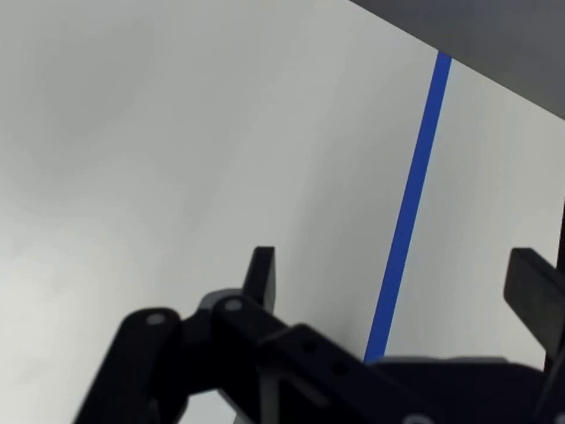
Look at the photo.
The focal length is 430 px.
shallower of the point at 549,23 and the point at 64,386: the point at 64,386
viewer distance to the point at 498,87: 610 mm
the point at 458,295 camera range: 526 mm
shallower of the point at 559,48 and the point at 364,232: the point at 364,232
